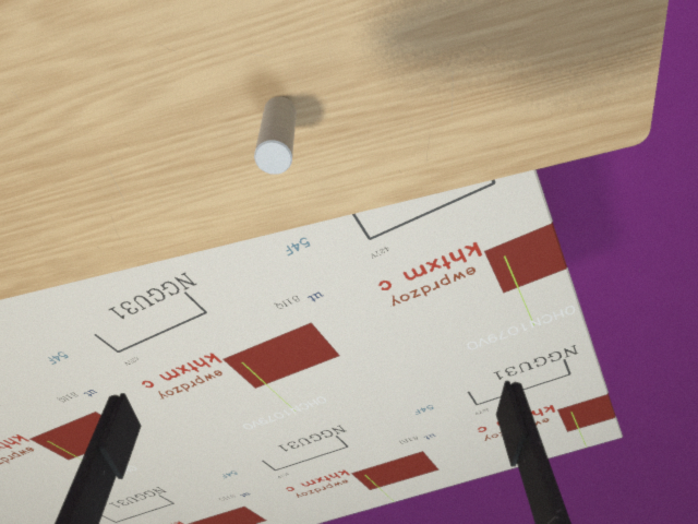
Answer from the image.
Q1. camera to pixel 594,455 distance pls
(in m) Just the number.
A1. 2.480

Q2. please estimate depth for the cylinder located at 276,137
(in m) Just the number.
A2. 0.316

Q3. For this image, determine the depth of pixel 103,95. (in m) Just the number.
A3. 0.362

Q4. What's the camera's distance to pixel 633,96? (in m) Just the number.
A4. 0.381

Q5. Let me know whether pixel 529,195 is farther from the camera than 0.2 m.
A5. yes

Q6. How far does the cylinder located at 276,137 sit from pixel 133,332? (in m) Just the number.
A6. 0.318

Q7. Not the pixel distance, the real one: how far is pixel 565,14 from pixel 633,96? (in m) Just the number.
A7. 0.091

